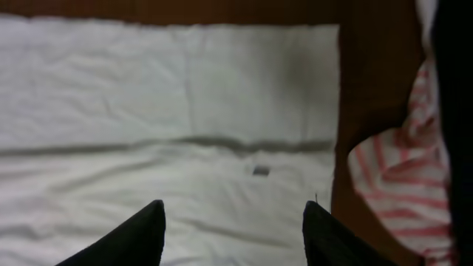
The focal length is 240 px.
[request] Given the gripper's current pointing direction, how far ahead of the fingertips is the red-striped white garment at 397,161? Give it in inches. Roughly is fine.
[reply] Around 5in to go.
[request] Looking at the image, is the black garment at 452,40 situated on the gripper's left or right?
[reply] Right.
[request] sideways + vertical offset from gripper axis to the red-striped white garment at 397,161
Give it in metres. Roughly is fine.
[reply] Move 0.16m to the right and 0.05m down.
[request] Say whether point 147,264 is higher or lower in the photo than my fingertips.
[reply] In the photo, point 147,264 appears lower than the fingertips.
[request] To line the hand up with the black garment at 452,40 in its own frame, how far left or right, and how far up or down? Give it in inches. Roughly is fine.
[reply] Go 9in to the right and 2in up.
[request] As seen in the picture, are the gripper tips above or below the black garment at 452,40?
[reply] The gripper tips appear below the black garment at 452,40 in the picture.
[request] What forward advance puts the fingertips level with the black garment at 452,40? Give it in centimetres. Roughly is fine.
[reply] Approximately 20cm.
